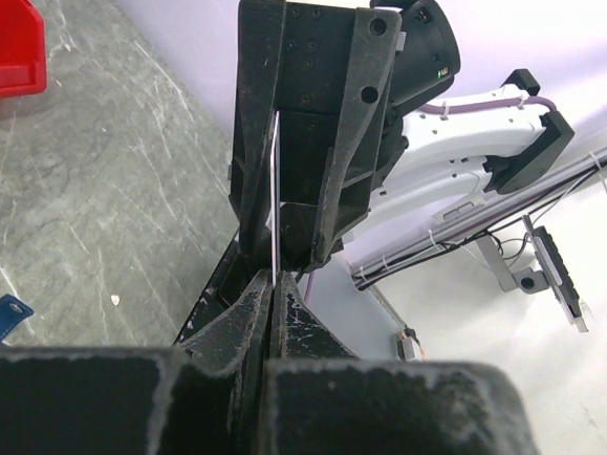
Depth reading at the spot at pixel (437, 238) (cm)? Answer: Approx. 81.7cm.
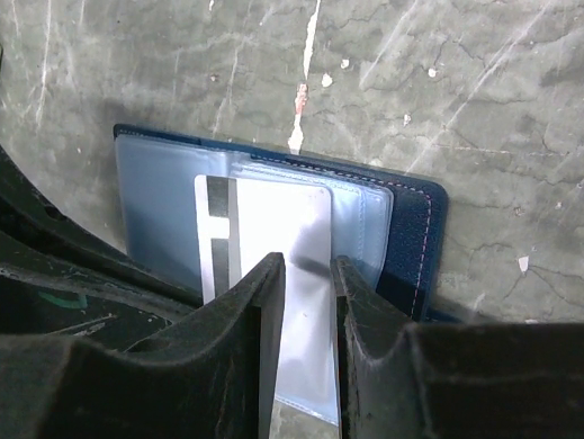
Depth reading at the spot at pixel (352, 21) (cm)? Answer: Approx. 13.1cm.
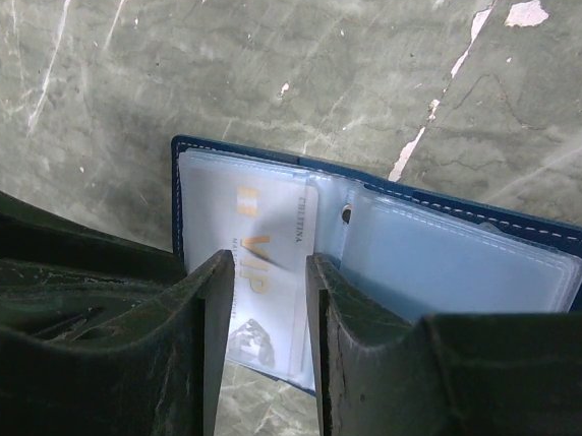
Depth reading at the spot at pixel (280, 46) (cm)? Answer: Approx. 13.5cm.
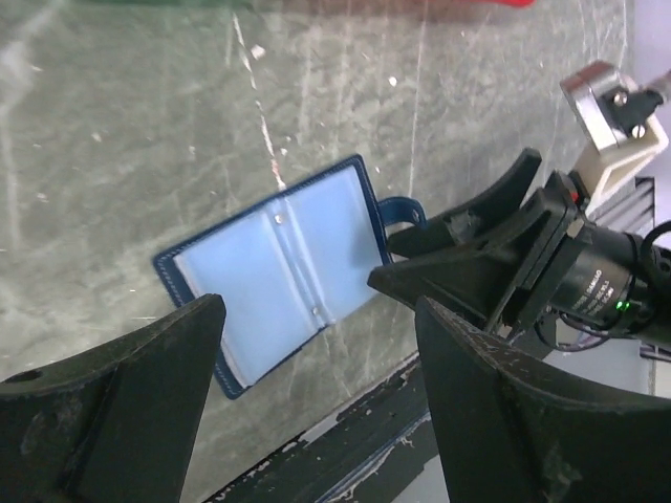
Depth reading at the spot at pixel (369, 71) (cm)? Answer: Approx. 29.7cm.
